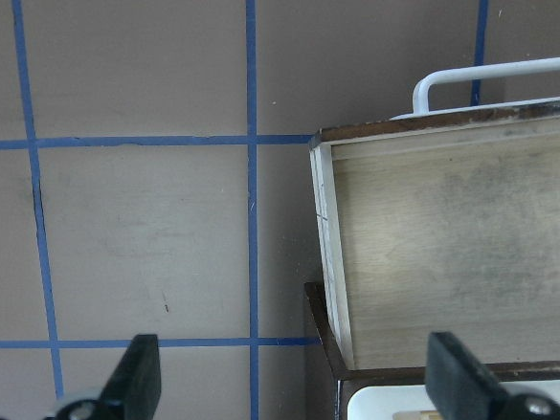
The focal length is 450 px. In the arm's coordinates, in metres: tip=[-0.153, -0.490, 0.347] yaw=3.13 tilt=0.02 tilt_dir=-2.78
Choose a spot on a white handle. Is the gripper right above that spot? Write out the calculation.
White handle: pixel (525, 67)
Where the gripper would land: (271, 201)
Gap right in the image ≈ 0.190 m
Gap up in the image ≈ 0.120 m
Image right, in the arm's axes = (cos(yaw), sin(yaw)) = (cos(3.13), sin(3.13)) = (-1.000, 0.012)
Image up, in the arm's axes = (-sin(yaw), cos(yaw)) = (-0.012, -1.000)
Move = gap right · image right + gap up · image up = 0.190 · (-1.000, 0.012) + 0.120 · (-0.012, -1.000) = (-0.191, -0.118) m
Target = tip + move = (-0.153, -0.490) + (-0.191, -0.118) = (-0.344, -0.608) m
Length of the move = √((-0.191)² + (-0.118)²) = 0.225 m
Lined up (within 0.02 m)? 0.225 ≥ 0.02, so no
